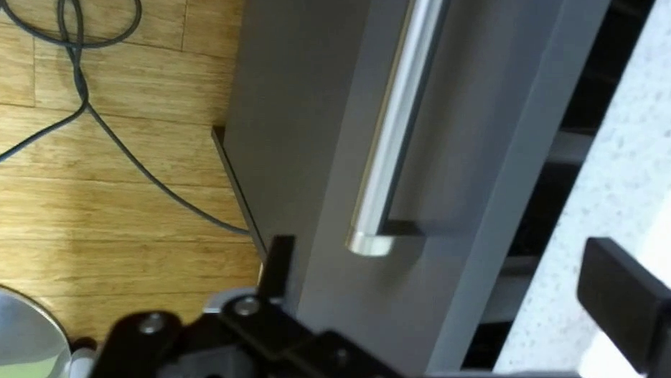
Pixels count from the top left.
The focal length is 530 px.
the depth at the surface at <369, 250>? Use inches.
10.2
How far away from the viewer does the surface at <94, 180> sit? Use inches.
40.1
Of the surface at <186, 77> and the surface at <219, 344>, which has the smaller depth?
surface at <219, 344>
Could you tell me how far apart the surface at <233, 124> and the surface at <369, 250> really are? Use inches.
27.4
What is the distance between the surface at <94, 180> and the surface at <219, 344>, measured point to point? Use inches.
39.8
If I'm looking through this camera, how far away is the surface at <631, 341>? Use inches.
5.2
